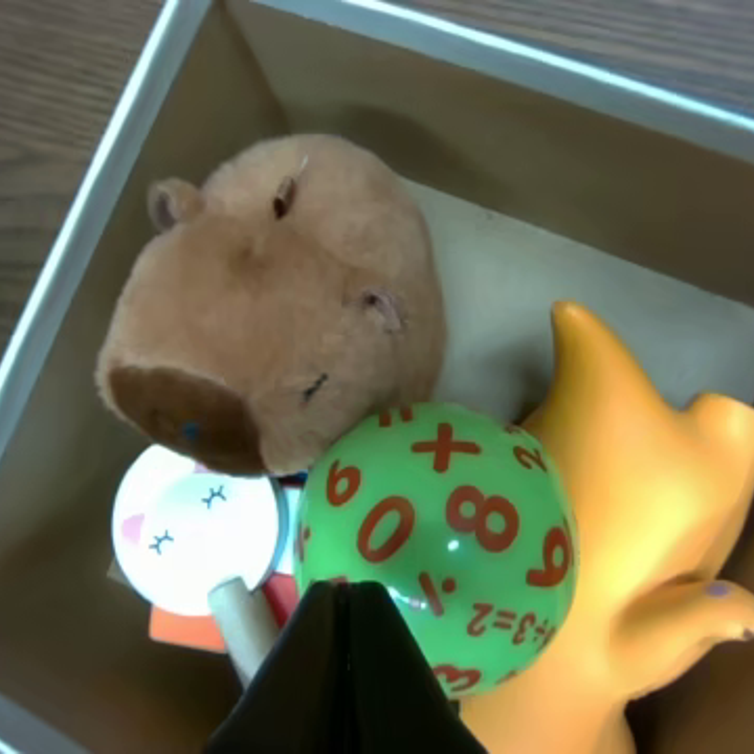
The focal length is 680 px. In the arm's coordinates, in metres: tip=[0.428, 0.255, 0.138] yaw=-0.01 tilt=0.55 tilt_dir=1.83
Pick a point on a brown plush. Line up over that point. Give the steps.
Brown plush: at (273, 338)
Where the gripper would land: (366, 575)
Error right in the image: about -0.020 m
Error up in the image: about 0.047 m
Image right, in the arm's axes = (cos(yaw), sin(yaw)) = (cos(-0.01), sin(-0.01)) = (1.000, -0.010)
Image up, in the arm's axes = (-sin(yaw), cos(yaw)) = (0.010, 1.000)
Move = error right * image right + error up * image up = -0.020 * (1.000, -0.010) + 0.047 * (0.010, 1.000) = (-0.020, 0.047) m
Target = tip + move = (0.428, 0.255) + (-0.020, 0.047) = (0.408, 0.302) m
Length of the move = sqrt((-0.020)^2 + 0.047^2) = 0.051 m
Lined up to begin with (within 0.02 m)? 0.051 >= 0.02, so no
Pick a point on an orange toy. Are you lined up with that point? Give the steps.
Orange toy: at (660, 468)
Where the gripper would land: (366, 575)
Error right in the image: about 0.067 m
Error up in the image: about 0.019 m
Image right, in the arm's axes = (cos(yaw), sin(yaw)) = (cos(-0.01), sin(-0.01)) = (1.000, -0.010)
Image up, in the arm's axes = (-sin(yaw), cos(yaw)) = (0.010, 1.000)
Move = error right * image right + error up * image up = 0.067 * (1.000, -0.010) + 0.019 * (0.010, 1.000) = (0.067, 0.018) m
Target = tip + move = (0.428, 0.255) + (0.067, 0.018) = (0.495, 0.273) m
Length of the move = sqrt(0.067^2 + 0.018^2) = 0.069 m
Lined up (within 0.02 m)? 0.069 >= 0.02, so no
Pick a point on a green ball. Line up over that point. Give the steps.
Green ball: at (436, 516)
Where the gripper would land: (366, 575)
Error right in the image: about 0.013 m
Error up in the image: about 0.011 m
Image right, in the arm's axes = (cos(yaw), sin(yaw)) = (cos(-0.01), sin(-0.01)) = (1.000, -0.010)
Image up, in the arm's axes = (-sin(yaw), cos(yaw)) = (0.010, 1.000)
Move = error right * image right + error up * image up = 0.013 * (1.000, -0.010) + 0.011 * (0.010, 1.000) = (0.013, 0.011) m
Target = tip + move = (0.428, 0.255) + (0.013, 0.011) = (0.441, 0.266) m
Length of the move = sqrt(0.013^2 + 0.011^2) = 0.017 m
Lined up to begin with (within 0.02 m)? 0.017 < 0.02, so yes
